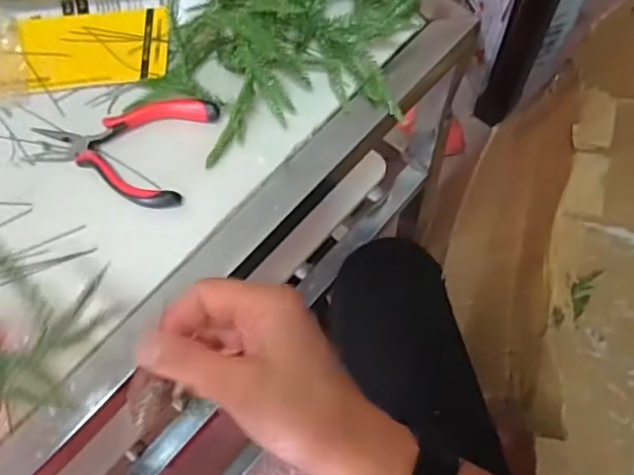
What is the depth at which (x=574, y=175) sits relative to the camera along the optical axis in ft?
2.374

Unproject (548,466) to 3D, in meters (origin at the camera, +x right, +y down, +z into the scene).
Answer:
(0.406, 0.401, 1.042)

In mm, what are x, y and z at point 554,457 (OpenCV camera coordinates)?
(419, 387, 1046)

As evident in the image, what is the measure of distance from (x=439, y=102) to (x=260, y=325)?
33.5cm

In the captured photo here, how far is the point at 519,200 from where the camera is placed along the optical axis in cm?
79.7

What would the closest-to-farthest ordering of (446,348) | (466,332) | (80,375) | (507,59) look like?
(80,375)
(446,348)
(466,332)
(507,59)

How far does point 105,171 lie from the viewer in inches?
16.65

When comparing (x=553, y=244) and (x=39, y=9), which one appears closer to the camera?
(x=39, y=9)

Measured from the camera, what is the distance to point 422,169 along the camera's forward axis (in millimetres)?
648

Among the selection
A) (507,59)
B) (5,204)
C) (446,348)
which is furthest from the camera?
(507,59)

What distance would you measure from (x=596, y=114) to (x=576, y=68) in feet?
0.330

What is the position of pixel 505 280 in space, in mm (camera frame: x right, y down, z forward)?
(237, 54, 741)

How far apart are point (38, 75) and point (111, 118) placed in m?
0.082

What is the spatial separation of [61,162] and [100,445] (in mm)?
260

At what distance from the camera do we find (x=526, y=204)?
778 millimetres

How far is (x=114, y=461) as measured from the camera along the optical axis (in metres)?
0.552

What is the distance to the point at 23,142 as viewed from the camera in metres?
0.440

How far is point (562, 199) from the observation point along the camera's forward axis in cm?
72.0

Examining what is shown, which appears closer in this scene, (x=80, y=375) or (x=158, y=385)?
(x=158, y=385)

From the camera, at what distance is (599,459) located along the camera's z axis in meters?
1.032

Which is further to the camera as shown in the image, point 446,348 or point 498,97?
point 498,97

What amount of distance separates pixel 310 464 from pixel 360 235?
379 mm

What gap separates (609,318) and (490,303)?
51.9cm
